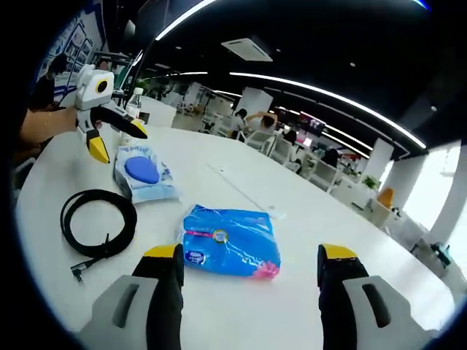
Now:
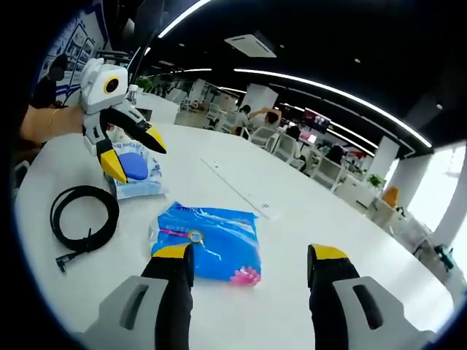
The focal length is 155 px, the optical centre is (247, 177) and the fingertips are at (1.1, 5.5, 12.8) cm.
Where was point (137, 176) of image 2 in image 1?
[148, 180]
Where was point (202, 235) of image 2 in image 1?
[226, 234]
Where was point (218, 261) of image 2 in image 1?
[242, 257]
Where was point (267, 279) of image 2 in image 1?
[284, 273]
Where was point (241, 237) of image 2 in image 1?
[262, 234]
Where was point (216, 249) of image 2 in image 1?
[240, 246]
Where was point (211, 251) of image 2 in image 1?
[235, 249]
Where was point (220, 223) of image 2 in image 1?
[242, 223]
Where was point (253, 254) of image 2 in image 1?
[273, 249]
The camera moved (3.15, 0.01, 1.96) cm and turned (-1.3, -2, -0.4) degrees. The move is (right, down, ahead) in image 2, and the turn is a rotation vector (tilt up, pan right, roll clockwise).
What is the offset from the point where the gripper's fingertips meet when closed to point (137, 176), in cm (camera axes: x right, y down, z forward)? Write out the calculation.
Same point in image 1: (148, 180)
Lens distortion: too large to triangulate
Estimated depth ≈ 24.1 cm
Right of the camera ≈ -20.9 cm
Down from the camera ≈ -0.2 cm
Offset = (right, down, depth) - fingertips = (-20.9, -0.2, 24.1) - (1.1, 5.5, 12.8) = (-22.0, -5.7, 11.3) cm
Between the fingers? no
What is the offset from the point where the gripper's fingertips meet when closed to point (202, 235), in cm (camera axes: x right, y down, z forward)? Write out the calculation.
Same point in image 1: (226, 234)
Lens distortion: too large to triangulate
Estimated depth ≈ 16.0 cm
Right of the camera ≈ -5.0 cm
Down from the camera ≈ 6.4 cm
Offset = (right, down, depth) - fingertips = (-5.0, 6.4, 16.0) - (1.1, 5.5, 12.8) = (-6.1, 0.9, 3.2) cm
Between the fingers? no
